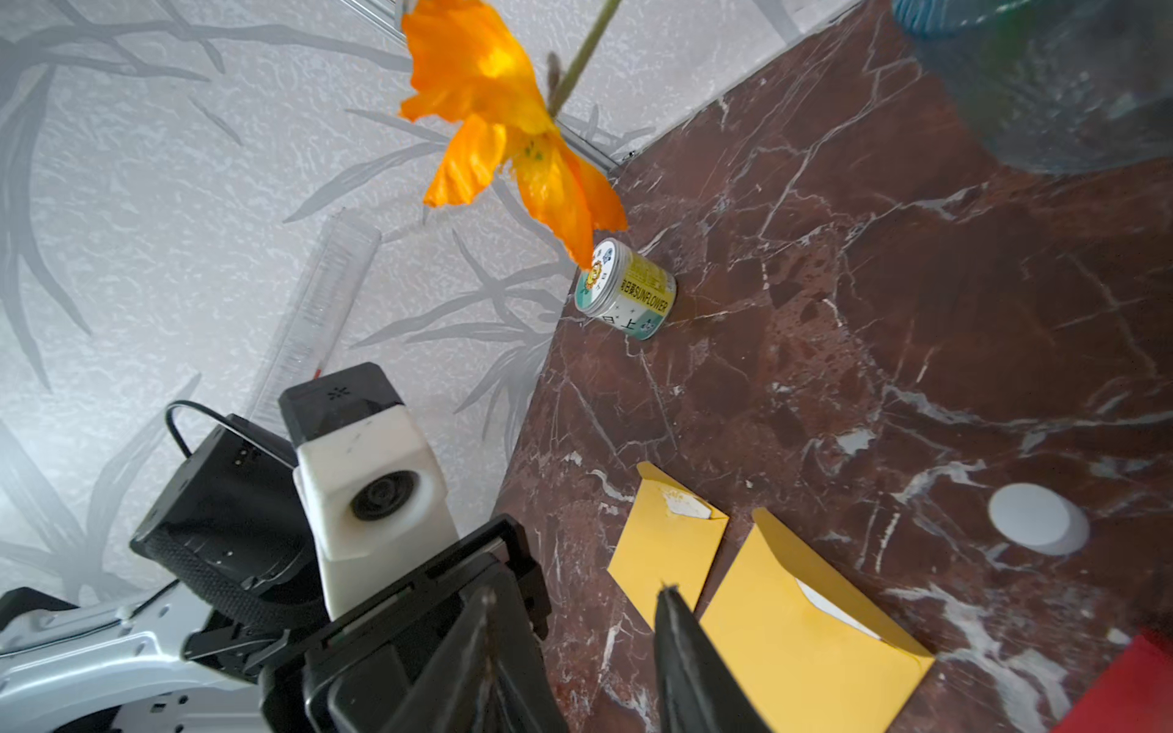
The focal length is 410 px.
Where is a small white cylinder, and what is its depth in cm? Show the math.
Pixel: (1036, 517)
Edge pixels: (1026, 546), (1052, 491)
Size in the image = √((1052 - 1026)² + (546 - 491)²) = 61 px
True size ≈ 2.3 cm
Distance from the camera = focal length · true size / size in the image = 410 · 2.3 / 61 = 15.5 cm
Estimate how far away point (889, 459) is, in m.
0.237
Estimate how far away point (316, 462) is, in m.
0.108
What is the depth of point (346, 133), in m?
0.649
